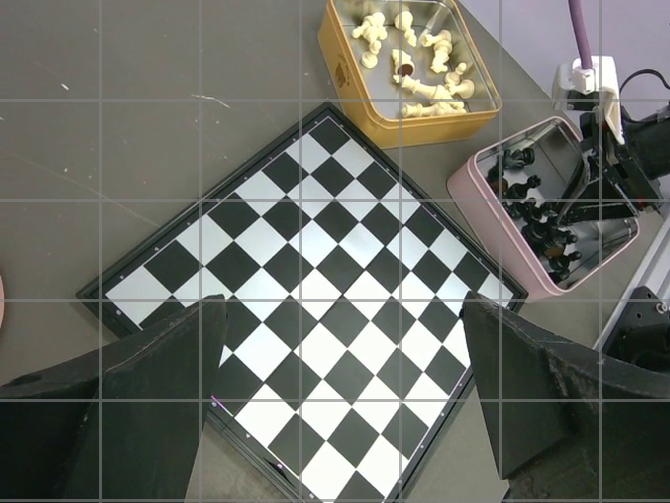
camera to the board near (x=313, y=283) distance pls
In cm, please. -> 38.4 centimeters
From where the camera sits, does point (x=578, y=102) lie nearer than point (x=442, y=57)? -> Yes
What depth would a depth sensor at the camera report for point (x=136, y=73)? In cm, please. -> 41.8 centimeters
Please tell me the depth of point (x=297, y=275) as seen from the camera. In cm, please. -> 38.2 centimeters
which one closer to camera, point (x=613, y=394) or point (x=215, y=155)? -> Point (x=613, y=394)
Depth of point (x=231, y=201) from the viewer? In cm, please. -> 38.5 centimeters
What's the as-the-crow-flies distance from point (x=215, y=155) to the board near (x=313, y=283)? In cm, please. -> 16.6 centimeters
